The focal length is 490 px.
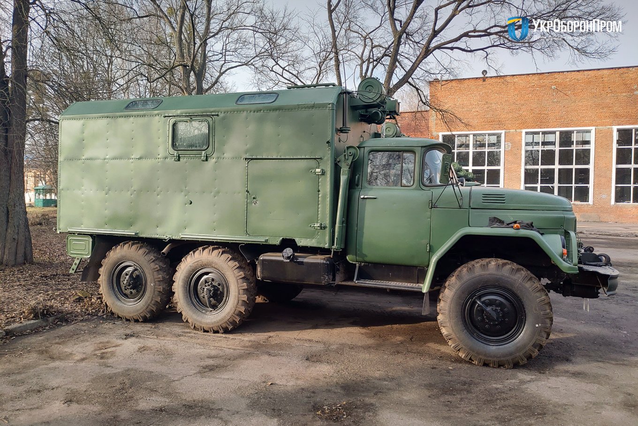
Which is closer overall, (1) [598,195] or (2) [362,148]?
(2) [362,148]

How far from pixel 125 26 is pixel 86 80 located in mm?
5799

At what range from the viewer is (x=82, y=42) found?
34.8 feet

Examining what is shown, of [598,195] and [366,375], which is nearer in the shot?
[366,375]

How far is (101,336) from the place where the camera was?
659 cm

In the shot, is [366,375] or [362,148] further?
[362,148]

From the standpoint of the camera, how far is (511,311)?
561 cm

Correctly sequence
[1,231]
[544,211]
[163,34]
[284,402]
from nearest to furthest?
[284,402] < [544,211] < [1,231] < [163,34]

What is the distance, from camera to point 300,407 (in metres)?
4.41

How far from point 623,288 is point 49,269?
12.1 metres

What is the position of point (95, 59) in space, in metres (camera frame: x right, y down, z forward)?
(-5.49, -3.77, 12.03)

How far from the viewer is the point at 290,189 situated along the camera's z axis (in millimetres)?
6578

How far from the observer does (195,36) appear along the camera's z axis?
19.4 meters

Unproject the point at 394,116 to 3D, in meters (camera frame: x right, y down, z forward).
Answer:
(1.28, -1.64, 8.29)

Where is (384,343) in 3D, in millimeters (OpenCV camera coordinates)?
(872, 1720, 6465)

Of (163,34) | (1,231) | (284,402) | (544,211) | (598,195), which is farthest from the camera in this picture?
(598,195)

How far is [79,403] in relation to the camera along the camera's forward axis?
4457mm

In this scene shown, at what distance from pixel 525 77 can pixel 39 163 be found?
26.1 metres

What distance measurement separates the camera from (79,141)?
7.67m

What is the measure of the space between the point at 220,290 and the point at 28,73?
24.2ft

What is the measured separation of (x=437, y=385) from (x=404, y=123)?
110 ft

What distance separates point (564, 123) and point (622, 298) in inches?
892

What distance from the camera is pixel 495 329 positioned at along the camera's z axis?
566cm
